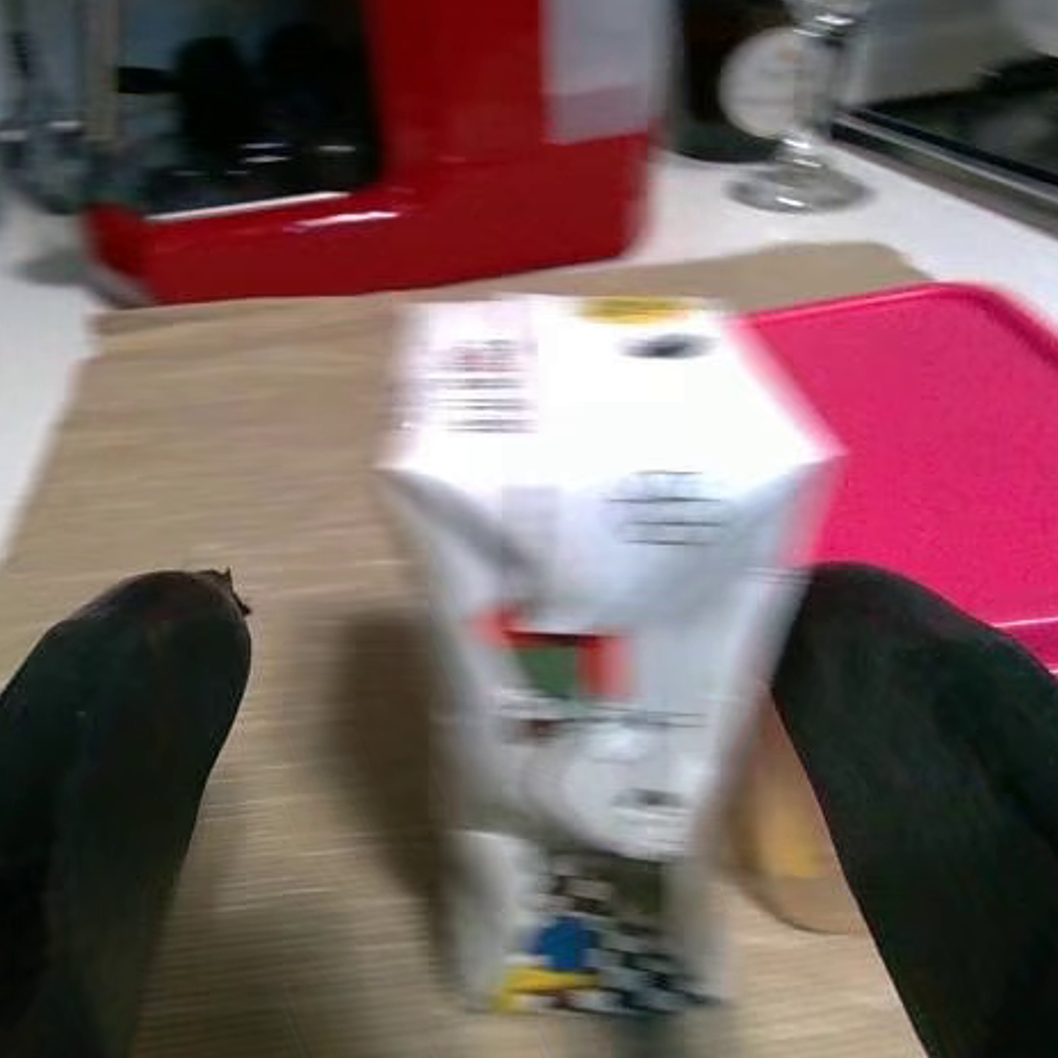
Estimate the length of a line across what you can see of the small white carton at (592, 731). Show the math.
Actual size ≈ 10.3 cm
Opposite edges: (576, 1008), (619, 298)
Size in pixels = √((619 - 576)² + (1008 - 298)²) = 711 px
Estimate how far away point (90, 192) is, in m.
0.388
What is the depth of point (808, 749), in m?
0.092
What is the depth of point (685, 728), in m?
0.094
